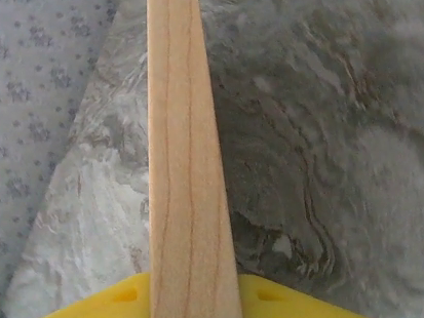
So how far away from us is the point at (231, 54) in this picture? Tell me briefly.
About 0.497 m from the camera.

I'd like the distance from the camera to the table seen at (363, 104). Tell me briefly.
0.355 m, roughly.

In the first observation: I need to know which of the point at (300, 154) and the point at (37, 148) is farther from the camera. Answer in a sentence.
The more distant is the point at (37, 148).

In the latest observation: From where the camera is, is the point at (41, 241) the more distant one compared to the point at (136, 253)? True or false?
True.

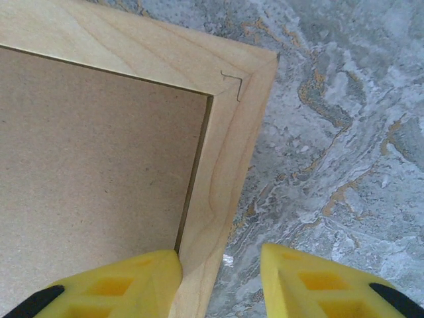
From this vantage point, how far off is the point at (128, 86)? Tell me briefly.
0.082 m, roughly.

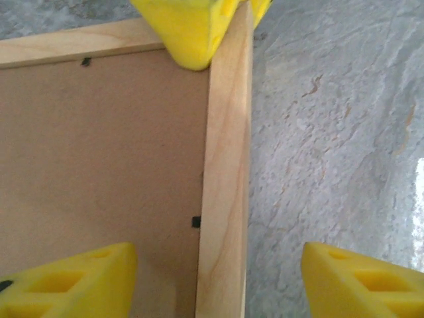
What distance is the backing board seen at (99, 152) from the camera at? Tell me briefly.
Approximately 0.133 m.

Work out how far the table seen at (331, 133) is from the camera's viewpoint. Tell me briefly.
Looks like 0.130 m.

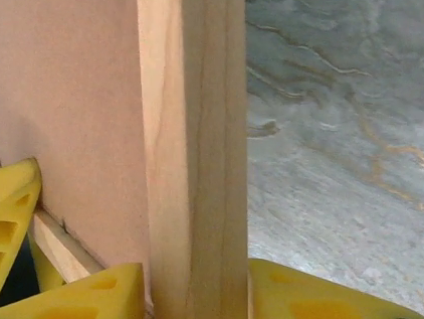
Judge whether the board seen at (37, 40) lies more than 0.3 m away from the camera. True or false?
False.

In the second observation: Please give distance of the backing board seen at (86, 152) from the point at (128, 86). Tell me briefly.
Best guess: 0.027 m.

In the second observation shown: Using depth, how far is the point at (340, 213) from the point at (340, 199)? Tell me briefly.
0.007 m or so.

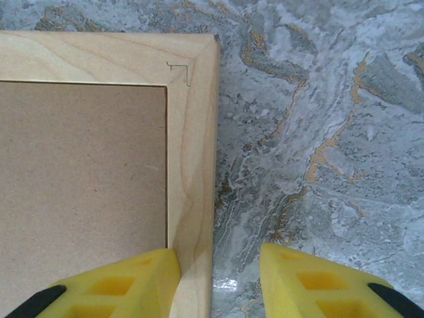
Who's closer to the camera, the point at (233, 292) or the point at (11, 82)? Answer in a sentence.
That would be the point at (11, 82).

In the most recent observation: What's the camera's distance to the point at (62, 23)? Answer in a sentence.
It's roughly 0.093 m from the lens.

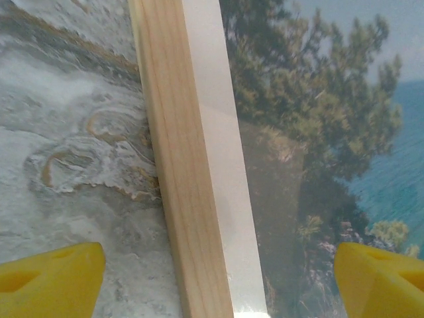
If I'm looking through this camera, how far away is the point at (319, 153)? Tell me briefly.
Approximately 0.162 m.

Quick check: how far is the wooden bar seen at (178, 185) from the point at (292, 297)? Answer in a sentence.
My estimate is 0.101 m.

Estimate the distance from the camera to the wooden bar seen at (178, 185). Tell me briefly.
Roughly 0.115 m from the viewpoint.

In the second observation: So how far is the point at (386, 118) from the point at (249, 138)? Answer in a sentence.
They're about 0.054 m apart.

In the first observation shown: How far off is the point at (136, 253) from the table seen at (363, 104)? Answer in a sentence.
The distance is about 0.321 m.

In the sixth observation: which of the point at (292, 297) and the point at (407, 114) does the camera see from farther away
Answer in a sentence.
The point at (407, 114) is further away.

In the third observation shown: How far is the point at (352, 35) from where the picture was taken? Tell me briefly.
Approximately 0.141 m.

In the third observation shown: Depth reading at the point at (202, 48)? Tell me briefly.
0.102 m or so.

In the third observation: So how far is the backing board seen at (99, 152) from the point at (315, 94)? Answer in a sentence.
My estimate is 0.117 m.

